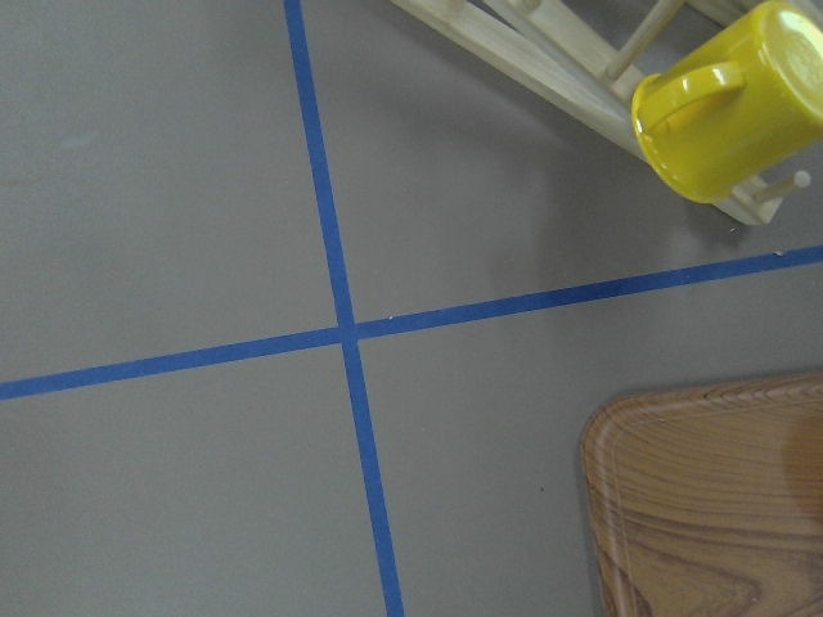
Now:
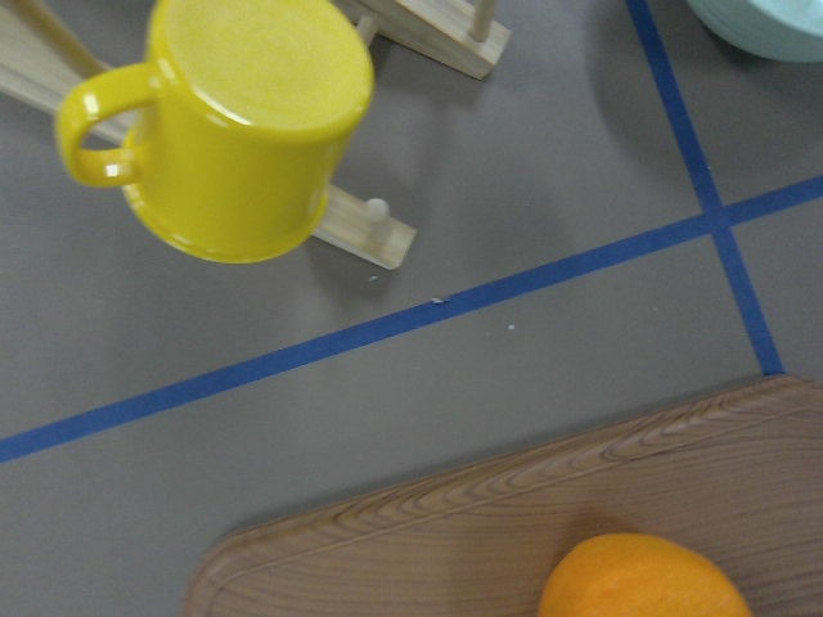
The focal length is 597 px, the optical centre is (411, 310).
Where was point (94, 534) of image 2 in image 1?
[516, 387]
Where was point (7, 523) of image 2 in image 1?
[453, 371]
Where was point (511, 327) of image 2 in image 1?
out of view
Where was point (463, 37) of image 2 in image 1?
out of view
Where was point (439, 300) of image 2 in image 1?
[780, 253]
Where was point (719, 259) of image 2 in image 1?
out of view
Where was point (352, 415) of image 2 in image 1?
[710, 328]
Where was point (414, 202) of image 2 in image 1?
[767, 177]
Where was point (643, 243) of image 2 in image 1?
out of view
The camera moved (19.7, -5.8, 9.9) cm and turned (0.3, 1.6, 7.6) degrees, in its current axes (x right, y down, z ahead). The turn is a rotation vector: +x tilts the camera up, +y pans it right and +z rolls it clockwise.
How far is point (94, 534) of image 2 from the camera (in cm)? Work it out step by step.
Same point in image 1: (516, 387)
Lens distortion: small
With the camera's turn undone = (516, 387) rotated by (-0.3, -1.6, -7.6) degrees = (508, 376)
Disparity in x = 508 - 94 = 414 px
Pixels from centre = 508 - 411 = 97 px
Depth = (focal length * move right - pixels from centre * move ahead) / disparity = (597 * 19.7 - 97 * 9.9) / 414 = (11760.9 - 960.3) / 414 = 10800.6 / 414 = 26.1 cm
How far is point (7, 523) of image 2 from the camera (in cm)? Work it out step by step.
Same point in image 1: (453, 371)
Lens distortion: small
With the camera's turn undone = (453, 371) rotated by (-0.3, -1.6, -7.6) degrees = (444, 369)
Disparity in x = 444 - 7 = 437 px
Pixels from centre = 444 - 411 = 33 px
Depth = (focal length * move right - pixels from centre * move ahead) / disparity = (597 * 19.7 - 33 * 9.9) / 437 = (11760.9 - 326.7) / 437 = 11434.2 / 437 = 26.2 cm
